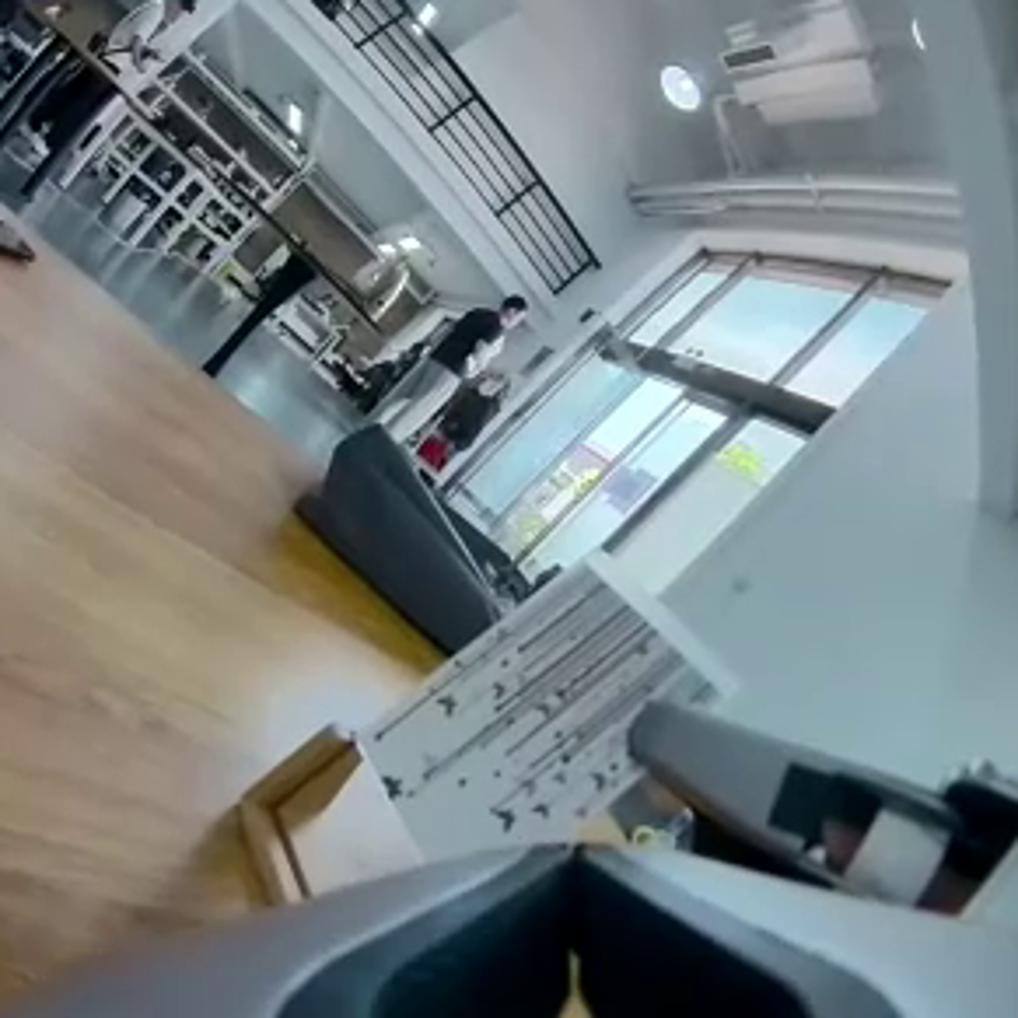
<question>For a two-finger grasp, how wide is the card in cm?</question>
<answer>Around 8.6 cm.</answer>
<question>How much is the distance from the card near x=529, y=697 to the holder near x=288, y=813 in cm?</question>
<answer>Around 12.4 cm.</answer>
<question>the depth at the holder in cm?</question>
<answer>Around 21.2 cm.</answer>
